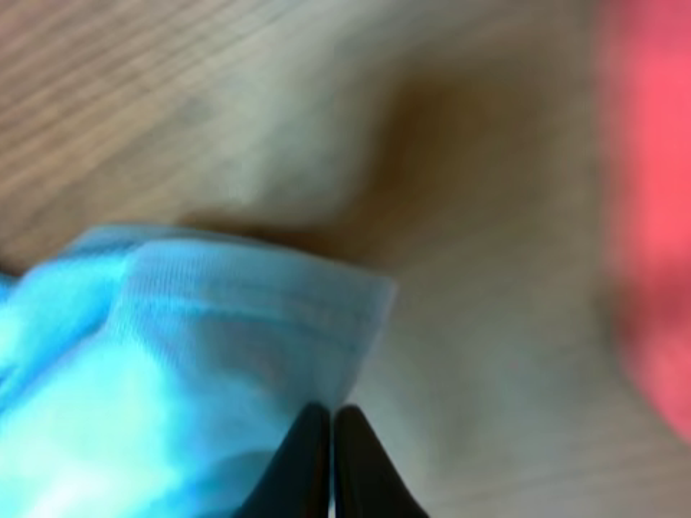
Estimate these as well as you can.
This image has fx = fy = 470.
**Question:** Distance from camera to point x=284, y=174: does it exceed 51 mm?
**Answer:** Yes

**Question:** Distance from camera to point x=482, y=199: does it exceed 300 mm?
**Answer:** No

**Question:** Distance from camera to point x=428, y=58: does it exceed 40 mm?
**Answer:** Yes

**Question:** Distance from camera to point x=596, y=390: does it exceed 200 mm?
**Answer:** No

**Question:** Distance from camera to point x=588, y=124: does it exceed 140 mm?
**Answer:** No

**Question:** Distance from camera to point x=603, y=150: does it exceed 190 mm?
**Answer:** No

